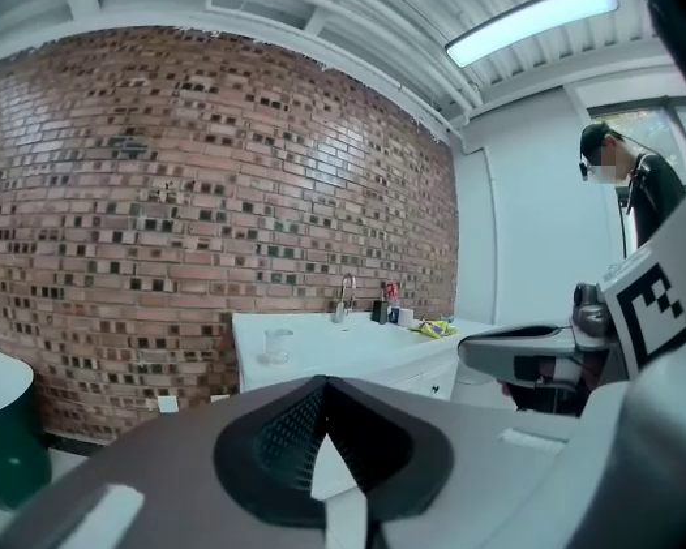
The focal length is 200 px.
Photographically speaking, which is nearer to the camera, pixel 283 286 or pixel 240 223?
pixel 240 223

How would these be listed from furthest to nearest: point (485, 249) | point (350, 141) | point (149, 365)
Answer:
point (485, 249) > point (350, 141) > point (149, 365)

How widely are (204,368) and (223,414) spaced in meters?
0.91

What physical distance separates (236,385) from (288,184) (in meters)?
1.00

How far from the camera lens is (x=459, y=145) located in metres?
1.79

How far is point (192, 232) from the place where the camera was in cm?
66.3

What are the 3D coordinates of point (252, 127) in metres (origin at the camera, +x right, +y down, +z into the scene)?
(-0.428, -0.731, 0.775)

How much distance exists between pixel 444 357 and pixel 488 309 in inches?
43.33

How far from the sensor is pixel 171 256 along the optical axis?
61.8 cm

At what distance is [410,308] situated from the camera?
1.40 meters

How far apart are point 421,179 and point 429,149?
42.6 centimetres

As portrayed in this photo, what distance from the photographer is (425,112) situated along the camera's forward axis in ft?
5.38

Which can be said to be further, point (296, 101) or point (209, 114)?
point (296, 101)

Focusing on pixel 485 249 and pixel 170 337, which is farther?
pixel 485 249

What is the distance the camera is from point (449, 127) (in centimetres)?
159.5

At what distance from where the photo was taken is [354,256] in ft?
3.63

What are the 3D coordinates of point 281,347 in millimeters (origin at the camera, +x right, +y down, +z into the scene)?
(-151, 182, 452)

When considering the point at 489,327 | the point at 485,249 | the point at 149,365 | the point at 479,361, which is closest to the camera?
the point at 479,361

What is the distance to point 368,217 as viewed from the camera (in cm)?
116.3

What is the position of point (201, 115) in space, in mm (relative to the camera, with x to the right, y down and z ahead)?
(-640, -758, 635)

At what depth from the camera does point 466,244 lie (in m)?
1.75

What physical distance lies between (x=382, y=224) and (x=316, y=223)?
1.530ft

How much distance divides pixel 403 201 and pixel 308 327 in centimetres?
108.0
